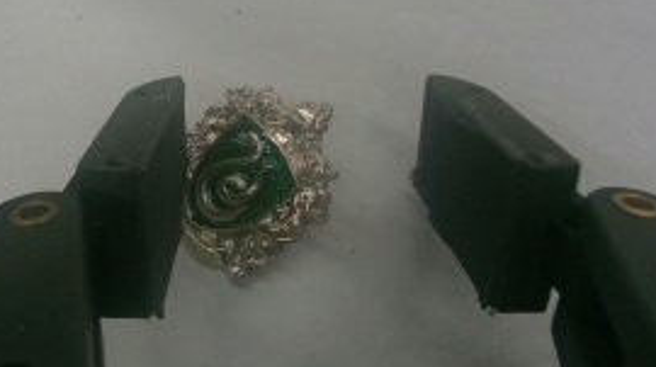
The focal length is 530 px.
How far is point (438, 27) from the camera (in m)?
0.127
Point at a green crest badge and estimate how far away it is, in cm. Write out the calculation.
Position in the image: (261, 173)
Endpoints: (258, 267), (264, 92)
Apparent size = √((264 − 258)² + (267 − 92)²) = 175 px
Actual size ≈ 3.4 cm
Distance = focal length × actual size ÷ apparent size = 530 × 3.4 ÷ 175 = 10.3 cm
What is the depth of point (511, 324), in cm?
9.8
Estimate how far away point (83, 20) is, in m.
0.137
